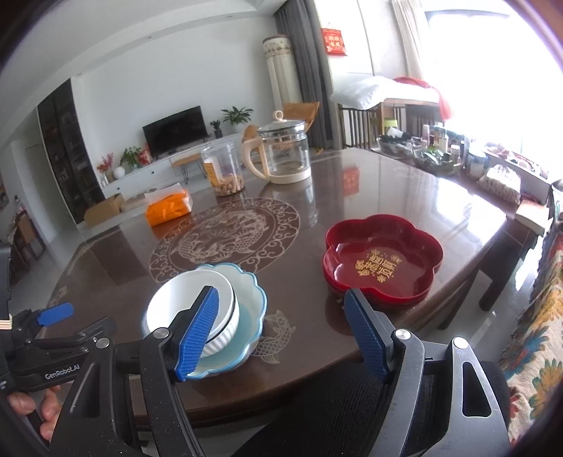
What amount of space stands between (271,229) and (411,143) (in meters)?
0.914

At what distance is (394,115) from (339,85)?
3.063ft

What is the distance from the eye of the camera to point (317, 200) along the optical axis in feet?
1.752

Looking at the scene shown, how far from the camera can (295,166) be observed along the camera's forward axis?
639 millimetres

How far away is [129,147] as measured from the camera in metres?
2.344

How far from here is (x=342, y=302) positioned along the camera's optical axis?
28.1cm

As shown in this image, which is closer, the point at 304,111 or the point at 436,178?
the point at 436,178

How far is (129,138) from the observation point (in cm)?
228.9

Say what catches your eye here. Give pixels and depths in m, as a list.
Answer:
- red flower-shaped tray (384, 260): 0.297 m

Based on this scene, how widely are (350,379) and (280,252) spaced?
10.15 inches

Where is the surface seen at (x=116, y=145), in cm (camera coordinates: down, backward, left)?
(-124.1, -225.2, 229.2)

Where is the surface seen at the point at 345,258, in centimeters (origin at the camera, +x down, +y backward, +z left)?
(3.9, -31.7, -10.0)

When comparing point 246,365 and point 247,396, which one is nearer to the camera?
point 247,396

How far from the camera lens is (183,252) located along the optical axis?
1.469 feet

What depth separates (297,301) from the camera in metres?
0.298

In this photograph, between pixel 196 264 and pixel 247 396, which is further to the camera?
pixel 196 264

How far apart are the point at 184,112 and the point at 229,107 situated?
2.056ft

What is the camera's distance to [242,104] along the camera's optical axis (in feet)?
8.601
